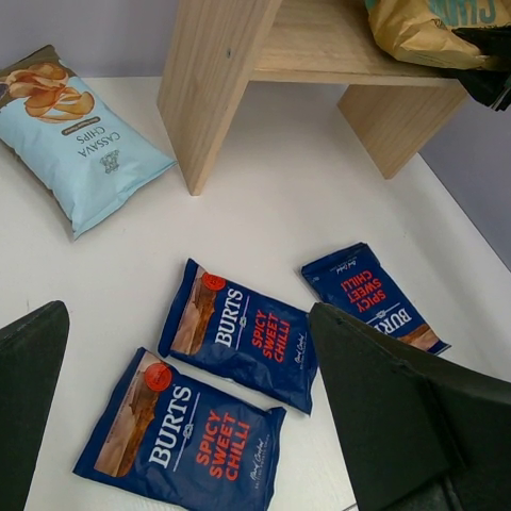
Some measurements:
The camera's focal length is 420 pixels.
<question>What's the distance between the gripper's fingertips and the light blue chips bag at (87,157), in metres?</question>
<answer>0.406</answer>
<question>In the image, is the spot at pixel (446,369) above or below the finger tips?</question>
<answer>below</answer>
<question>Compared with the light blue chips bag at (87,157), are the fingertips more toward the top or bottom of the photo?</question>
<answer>bottom</answer>
